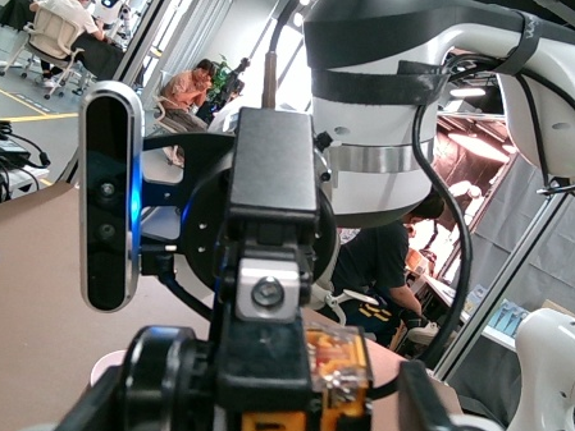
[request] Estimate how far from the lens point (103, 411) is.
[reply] 13.1 cm from the camera.
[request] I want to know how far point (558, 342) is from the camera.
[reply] Somewhere near 73.3 cm.
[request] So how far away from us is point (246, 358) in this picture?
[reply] Depth: 12.2 cm.
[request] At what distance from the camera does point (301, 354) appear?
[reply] It's roughly 12.5 cm from the lens.
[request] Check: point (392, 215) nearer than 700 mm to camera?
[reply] yes
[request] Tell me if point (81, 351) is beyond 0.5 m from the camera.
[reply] yes
